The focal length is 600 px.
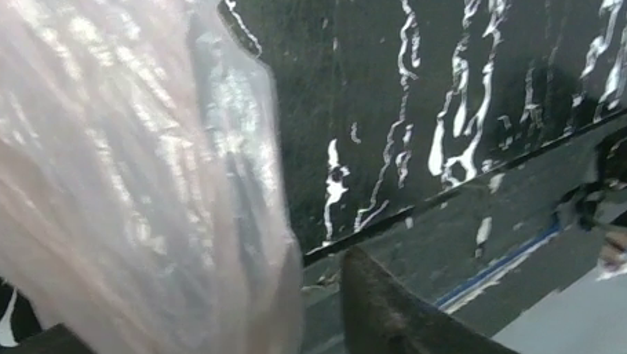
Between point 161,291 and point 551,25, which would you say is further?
point 551,25

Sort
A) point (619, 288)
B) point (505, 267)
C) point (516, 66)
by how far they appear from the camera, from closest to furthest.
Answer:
point (516, 66) < point (505, 267) < point (619, 288)

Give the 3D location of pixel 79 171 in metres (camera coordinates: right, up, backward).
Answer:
(-0.047, 0.001, -0.116)

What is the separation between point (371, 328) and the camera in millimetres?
94

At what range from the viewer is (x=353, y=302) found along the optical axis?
111 millimetres

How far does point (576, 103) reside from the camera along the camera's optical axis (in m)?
0.36

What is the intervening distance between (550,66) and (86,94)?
26.5 centimetres

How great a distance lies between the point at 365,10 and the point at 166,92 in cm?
10.2

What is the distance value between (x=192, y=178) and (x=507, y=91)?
20.9cm

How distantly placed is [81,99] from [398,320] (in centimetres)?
7.5

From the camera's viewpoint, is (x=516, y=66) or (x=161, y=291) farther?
(x=516, y=66)

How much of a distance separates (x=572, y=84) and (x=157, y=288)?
0.30m

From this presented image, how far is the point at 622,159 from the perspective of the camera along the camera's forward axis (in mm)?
422

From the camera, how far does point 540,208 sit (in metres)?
0.38

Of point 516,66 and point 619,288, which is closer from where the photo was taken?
point 516,66

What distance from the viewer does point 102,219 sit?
117mm

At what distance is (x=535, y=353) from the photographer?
458mm

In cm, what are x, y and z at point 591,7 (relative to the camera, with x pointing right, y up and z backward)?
(14.9, 9.1, -32.8)

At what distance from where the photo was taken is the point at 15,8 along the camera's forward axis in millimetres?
112

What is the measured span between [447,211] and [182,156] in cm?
19.3

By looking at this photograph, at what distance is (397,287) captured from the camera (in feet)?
0.38

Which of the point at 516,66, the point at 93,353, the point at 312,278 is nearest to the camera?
the point at 93,353

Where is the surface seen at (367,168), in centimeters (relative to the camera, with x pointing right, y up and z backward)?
(2.1, 0.3, -24.0)
